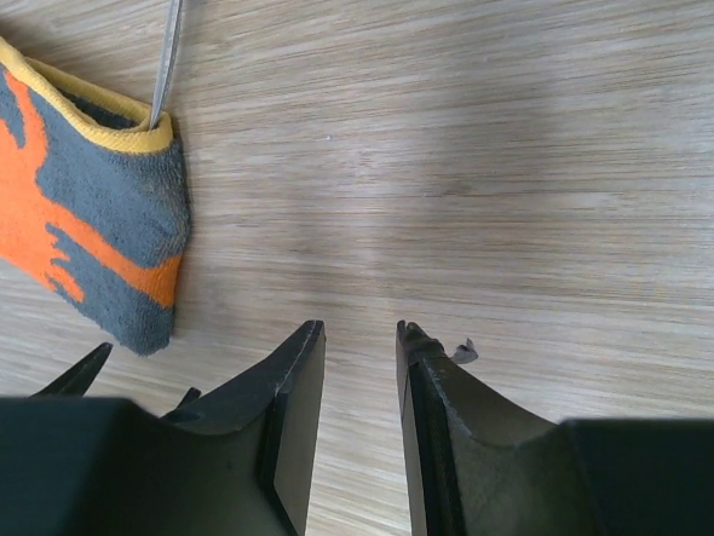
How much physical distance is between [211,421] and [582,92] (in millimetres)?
126

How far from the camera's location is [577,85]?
0.13 metres

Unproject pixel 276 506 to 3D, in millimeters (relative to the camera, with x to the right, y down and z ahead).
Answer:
(-13, 39, 77)

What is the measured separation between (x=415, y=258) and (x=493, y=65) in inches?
2.72

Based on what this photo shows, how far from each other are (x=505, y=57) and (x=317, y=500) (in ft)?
0.78

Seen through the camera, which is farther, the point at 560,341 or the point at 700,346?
the point at 560,341

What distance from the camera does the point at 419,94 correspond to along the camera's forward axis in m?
0.15

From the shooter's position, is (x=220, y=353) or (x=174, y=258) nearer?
(x=174, y=258)

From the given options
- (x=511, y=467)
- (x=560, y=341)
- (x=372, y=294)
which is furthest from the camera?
(x=372, y=294)

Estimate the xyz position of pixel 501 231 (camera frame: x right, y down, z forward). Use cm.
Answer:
(4.8, -1.2, 15.6)

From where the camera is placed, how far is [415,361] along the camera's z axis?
109 millimetres

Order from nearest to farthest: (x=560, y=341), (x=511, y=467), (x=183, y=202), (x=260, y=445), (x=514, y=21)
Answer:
1. (x=511, y=467)
2. (x=260, y=445)
3. (x=514, y=21)
4. (x=560, y=341)
5. (x=183, y=202)

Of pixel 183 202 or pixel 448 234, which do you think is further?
pixel 183 202

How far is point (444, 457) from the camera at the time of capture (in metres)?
0.07

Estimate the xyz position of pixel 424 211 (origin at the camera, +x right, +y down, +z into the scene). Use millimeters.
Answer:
(23, -20, 166)

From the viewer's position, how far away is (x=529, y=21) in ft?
0.42

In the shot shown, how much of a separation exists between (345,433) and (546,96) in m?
0.17

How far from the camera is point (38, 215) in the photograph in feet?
0.83

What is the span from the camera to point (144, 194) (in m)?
0.20

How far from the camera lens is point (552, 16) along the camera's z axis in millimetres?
127

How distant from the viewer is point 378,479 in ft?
0.76

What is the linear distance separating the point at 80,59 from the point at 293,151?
115 mm

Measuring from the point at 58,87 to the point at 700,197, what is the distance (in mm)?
239
